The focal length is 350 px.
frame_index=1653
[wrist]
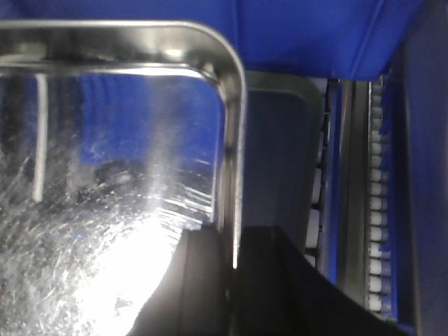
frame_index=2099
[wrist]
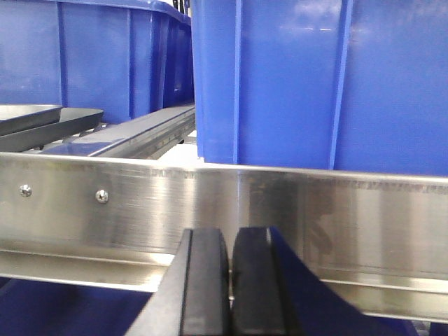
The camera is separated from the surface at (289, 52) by 229 mm.
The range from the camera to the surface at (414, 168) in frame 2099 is 234 mm.
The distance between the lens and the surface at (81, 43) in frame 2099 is 490 mm.
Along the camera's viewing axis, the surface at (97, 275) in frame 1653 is 182 mm out.
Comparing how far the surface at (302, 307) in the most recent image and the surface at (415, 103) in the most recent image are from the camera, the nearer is the surface at (302, 307) in the most recent image.
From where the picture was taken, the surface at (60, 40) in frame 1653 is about 182 mm away.
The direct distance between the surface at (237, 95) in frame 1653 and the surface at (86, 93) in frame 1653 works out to 88 mm.
